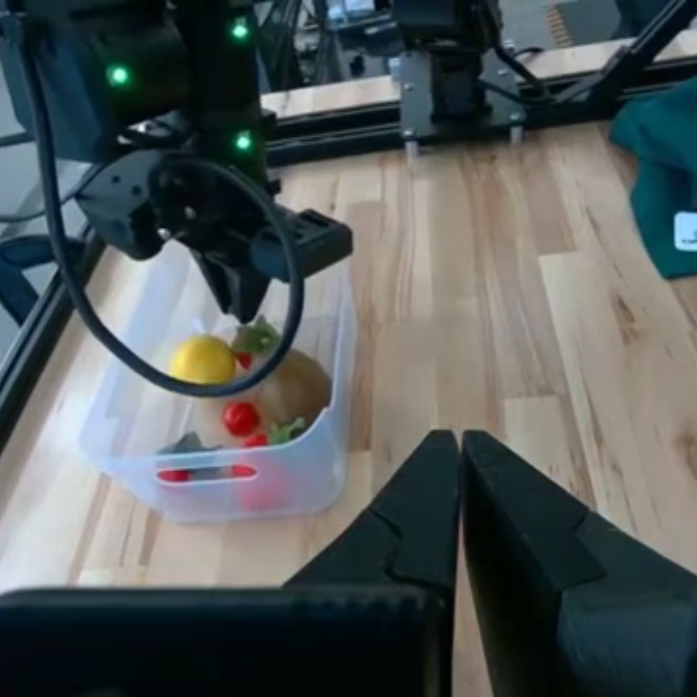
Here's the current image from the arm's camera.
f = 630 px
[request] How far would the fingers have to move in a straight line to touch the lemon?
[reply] Distance is 31.1 centimetres.
